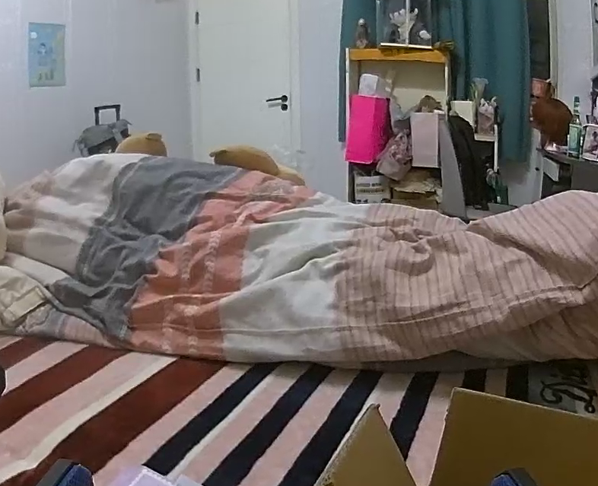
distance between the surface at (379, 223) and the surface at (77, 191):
567 mm
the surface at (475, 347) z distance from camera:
572 mm
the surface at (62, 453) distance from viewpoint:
418 mm
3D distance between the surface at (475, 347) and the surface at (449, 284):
97 mm
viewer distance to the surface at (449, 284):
557 mm
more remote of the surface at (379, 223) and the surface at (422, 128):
The surface at (422, 128)
